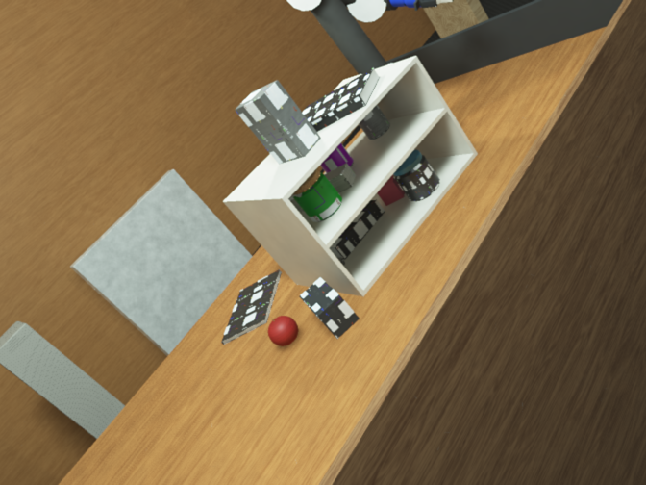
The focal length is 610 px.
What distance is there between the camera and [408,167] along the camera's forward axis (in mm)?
1400

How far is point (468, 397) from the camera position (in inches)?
32.85

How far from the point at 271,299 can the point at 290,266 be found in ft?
0.454

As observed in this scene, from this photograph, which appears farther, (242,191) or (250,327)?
(250,327)

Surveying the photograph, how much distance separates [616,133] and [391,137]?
1.744ft

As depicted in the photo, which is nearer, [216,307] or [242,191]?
[242,191]

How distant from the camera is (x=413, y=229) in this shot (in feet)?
4.499

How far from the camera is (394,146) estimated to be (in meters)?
1.420

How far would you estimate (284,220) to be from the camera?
50.11 inches

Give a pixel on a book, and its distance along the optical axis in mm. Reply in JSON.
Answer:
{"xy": [341, 101], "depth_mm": 1351}

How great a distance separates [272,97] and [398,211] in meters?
0.423

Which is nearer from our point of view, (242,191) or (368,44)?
(242,191)

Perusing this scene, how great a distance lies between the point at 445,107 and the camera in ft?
4.621

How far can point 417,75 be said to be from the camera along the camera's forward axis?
138.7cm

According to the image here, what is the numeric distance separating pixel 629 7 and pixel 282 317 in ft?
3.049

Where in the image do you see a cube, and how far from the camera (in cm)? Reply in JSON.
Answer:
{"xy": [390, 191], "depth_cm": 151.6}

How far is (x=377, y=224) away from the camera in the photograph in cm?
149.6

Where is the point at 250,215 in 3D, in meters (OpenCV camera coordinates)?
(-0.163, -0.062, 1.383)

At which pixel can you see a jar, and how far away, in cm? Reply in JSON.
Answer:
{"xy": [317, 197], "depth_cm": 131.7}

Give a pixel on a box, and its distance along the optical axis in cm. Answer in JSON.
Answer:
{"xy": [357, 229], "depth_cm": 147.8}

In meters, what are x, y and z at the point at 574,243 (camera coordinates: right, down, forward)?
(0.419, 0.002, 1.005)
